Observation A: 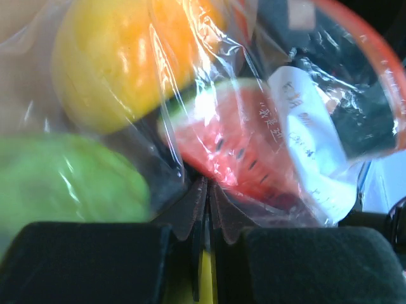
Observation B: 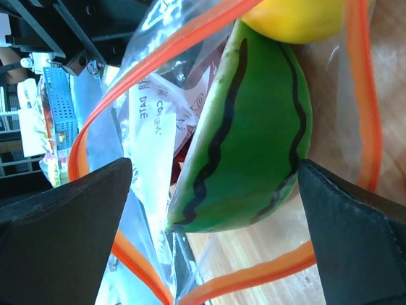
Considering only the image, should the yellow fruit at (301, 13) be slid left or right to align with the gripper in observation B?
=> left
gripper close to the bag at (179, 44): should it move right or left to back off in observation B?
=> right
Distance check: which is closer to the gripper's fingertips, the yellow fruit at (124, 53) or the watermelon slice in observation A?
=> watermelon slice
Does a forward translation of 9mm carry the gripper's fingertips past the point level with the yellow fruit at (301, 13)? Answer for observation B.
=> no
